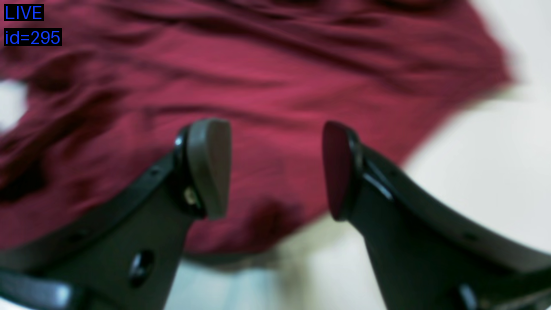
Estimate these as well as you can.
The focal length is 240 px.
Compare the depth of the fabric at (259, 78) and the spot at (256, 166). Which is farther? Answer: Farther: the fabric at (259, 78)
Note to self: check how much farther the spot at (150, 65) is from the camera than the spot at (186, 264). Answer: Roughly 5.7 centimetres farther from the camera.
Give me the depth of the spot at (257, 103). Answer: 18.3 centimetres, roughly.
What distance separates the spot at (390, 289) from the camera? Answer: The depth is 7.3 centimetres.
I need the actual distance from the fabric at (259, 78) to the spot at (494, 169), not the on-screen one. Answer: approx 17.9 centimetres
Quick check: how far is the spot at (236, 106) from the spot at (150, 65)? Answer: Roughly 8.7 centimetres in a straight line.
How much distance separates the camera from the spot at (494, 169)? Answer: Its depth is about 15.6 centimetres.
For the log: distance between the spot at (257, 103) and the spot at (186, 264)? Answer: Estimated: 12.1 centimetres.
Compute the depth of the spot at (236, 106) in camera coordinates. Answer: Roughly 18.3 centimetres from the viewpoint.
